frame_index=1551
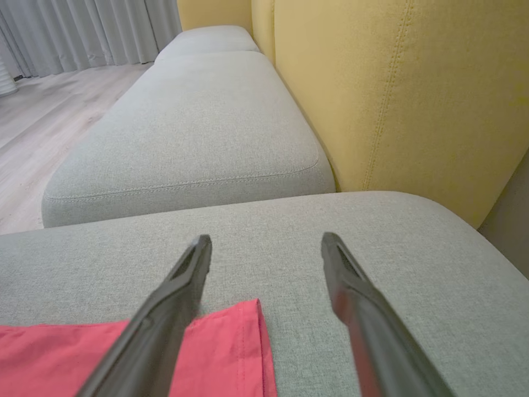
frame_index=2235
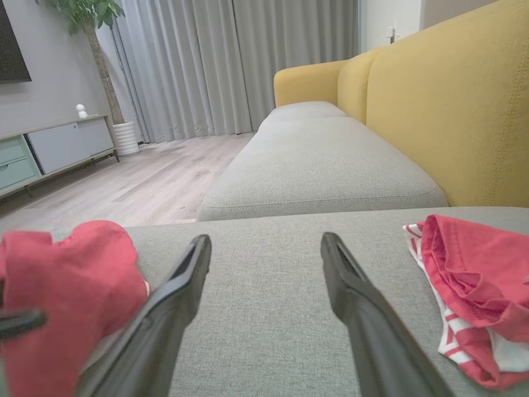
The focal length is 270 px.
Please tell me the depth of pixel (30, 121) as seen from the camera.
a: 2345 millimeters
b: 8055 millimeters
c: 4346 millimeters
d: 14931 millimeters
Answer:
a
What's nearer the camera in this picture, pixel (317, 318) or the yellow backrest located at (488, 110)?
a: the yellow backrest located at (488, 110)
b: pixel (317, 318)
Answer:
b
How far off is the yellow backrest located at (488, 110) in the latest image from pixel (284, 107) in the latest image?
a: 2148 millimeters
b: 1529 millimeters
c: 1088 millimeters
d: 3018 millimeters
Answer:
a
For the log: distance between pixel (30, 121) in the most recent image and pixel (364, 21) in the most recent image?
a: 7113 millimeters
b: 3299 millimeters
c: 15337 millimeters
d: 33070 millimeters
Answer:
b
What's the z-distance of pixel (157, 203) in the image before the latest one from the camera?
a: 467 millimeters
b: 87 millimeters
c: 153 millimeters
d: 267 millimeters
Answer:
a
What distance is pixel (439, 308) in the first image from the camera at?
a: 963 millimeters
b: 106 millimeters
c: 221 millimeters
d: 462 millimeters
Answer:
c
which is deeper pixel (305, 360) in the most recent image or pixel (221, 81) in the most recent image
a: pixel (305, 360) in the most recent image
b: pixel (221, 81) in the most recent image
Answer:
b
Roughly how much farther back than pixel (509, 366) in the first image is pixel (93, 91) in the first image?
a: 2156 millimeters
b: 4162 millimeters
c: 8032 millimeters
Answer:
a
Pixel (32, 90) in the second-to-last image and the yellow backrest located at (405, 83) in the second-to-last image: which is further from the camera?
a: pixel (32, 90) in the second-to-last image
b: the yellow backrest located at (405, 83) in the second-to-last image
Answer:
a
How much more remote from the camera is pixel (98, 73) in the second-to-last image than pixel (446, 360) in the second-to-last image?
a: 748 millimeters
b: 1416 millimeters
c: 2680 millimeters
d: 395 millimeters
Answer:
c
